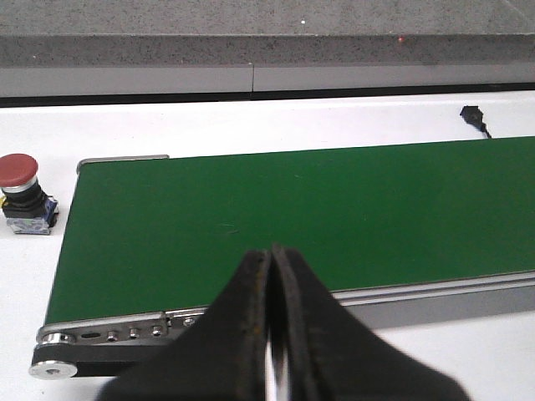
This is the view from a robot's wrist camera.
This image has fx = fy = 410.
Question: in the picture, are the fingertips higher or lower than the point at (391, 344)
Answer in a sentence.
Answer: In the picture, the fingertips appear higher than the point at (391, 344).

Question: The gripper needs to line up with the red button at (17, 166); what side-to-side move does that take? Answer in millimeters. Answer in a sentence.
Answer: To line the gripper up with the red button at (17, 166), it needs to move 209 mm left.

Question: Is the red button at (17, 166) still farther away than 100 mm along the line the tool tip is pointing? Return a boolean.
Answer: true

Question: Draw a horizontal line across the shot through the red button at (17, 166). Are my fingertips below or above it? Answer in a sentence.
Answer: The fingertips appear below the red button at (17, 166) in the shot.

